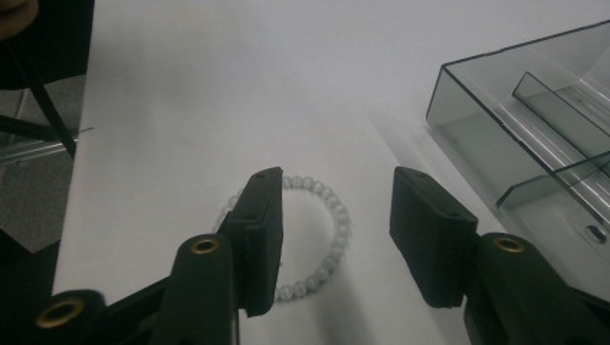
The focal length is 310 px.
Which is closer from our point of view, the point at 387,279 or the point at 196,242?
the point at 196,242

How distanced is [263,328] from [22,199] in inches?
49.93

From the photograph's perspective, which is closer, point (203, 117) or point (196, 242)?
point (196, 242)

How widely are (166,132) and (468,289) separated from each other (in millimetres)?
180

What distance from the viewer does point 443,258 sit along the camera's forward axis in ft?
0.240

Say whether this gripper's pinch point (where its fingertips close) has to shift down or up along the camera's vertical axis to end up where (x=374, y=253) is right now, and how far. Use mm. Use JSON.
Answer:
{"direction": "down", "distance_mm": 31}

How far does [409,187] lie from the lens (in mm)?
86

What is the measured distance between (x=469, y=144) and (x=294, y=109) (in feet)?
0.339

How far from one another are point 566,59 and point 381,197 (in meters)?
0.134

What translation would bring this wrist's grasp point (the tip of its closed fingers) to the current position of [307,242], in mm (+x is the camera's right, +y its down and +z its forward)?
(-8, 26, 35)

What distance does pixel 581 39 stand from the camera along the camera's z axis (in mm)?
166

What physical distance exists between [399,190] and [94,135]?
19.0cm

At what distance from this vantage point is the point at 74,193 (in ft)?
0.552

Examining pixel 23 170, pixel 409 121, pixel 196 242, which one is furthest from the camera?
pixel 23 170

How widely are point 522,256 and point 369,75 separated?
179mm

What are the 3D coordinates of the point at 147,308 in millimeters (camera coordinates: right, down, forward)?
(-32, 28, 63)

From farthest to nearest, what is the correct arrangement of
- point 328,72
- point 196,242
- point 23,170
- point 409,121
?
point 23,170
point 328,72
point 409,121
point 196,242

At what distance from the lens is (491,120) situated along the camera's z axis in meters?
0.129

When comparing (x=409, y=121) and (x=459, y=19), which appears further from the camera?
(x=459, y=19)

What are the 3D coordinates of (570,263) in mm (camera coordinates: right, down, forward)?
(102, 35, 119)

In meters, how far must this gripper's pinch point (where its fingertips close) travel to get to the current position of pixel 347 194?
0.052

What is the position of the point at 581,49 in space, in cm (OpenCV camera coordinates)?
(15.4, -6.8, 17.3)

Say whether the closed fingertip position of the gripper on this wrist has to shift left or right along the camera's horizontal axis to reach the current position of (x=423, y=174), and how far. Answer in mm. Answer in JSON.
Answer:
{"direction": "right", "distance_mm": 26}

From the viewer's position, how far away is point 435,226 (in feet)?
0.240

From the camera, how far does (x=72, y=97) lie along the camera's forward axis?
51.48 inches

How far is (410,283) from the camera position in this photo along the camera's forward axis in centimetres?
13.4

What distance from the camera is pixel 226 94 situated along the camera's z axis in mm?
212
